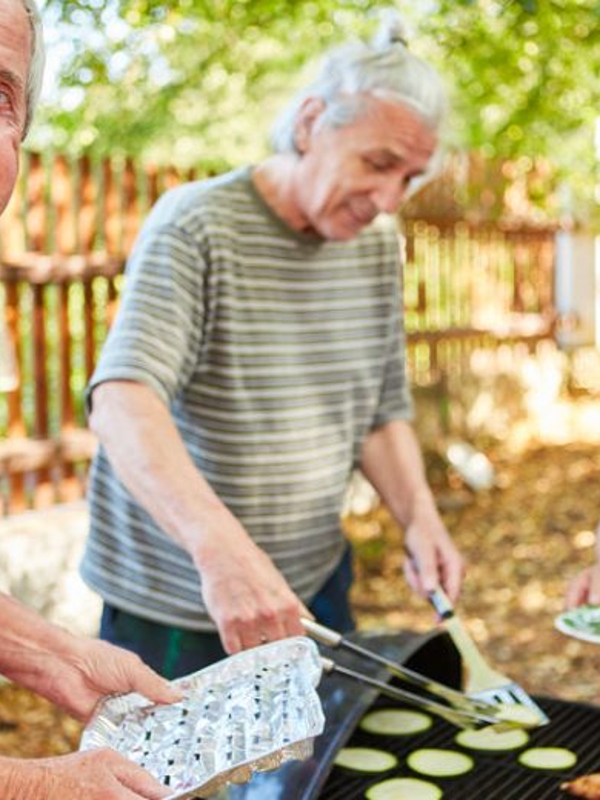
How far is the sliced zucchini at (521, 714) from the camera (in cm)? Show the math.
Opposite edges: (495, 714), (547, 720)
True size ≈ 10.7 cm
Size in pixels = √((547 - 495)² + (720 - 714)²) = 52 px
Focal length ≈ 1150 px
Depth = focal length · true size / size in pixels = 1150 · 10.7 / 52 = 236.6 cm
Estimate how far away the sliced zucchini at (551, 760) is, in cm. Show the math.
Opposite edges: (518, 758), (577, 758)
True size ≈ 11.5 cm
Size in pixels = 577 - 518 = 59 px
Depth = focal length · true size / size in pixels = 1150 · 11.5 / 59 = 224.2 cm
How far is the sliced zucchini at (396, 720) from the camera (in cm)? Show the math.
Opposite edges: (360, 722), (431, 722)
True size ≈ 15.0 cm
Size in pixels = 431 - 360 = 71 px
Depth = focal length · true size / size in pixels = 1150 · 15.0 / 71 = 243.0 cm
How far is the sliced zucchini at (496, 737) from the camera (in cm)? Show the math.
Opposite edges: (454, 739), (529, 739)
True size ≈ 15.0 cm
Size in pixels = 529 - 454 = 75 px
Depth = focal length · true size / size in pixels = 1150 · 15.0 / 75 = 230.0 cm
